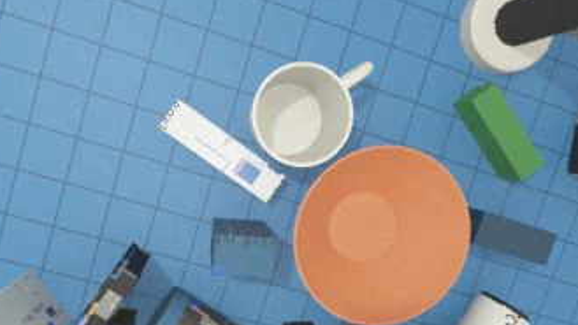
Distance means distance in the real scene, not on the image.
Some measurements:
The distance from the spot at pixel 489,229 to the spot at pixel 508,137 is 9.2 cm.
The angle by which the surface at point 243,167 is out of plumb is 90°.
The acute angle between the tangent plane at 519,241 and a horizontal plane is 0°.
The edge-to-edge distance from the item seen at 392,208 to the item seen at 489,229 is 1.5 cm.
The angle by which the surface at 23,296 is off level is 90°.
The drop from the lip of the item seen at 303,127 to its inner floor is 6.8 cm.
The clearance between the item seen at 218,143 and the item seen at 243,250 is 2.2 cm.
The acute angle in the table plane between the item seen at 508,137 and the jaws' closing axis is 53°.
